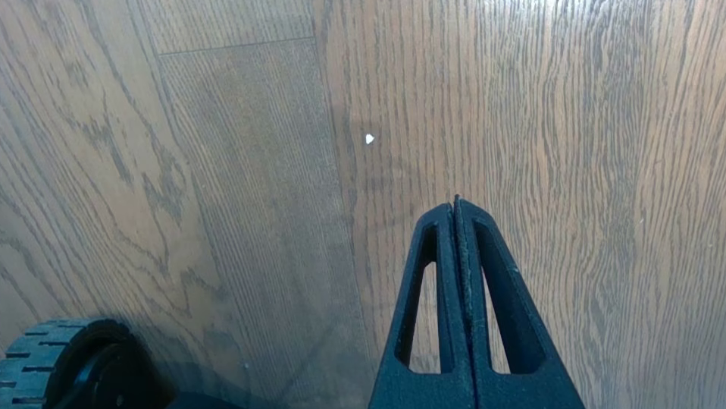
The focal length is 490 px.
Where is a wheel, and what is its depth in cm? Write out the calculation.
Pixel: (34, 375)
Opposite edges: (15, 340), (65, 390)
Size in pixels = sqrt((65 - 15)^2 + (390 - 340)^2) = 71 px
Real size: about 6.0 cm
Distance from the camera = focal length * real size / size in pixels = 490 * 6.0 / 71 = 41.4 cm
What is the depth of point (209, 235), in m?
0.45
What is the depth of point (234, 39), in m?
0.38
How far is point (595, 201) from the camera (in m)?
0.43
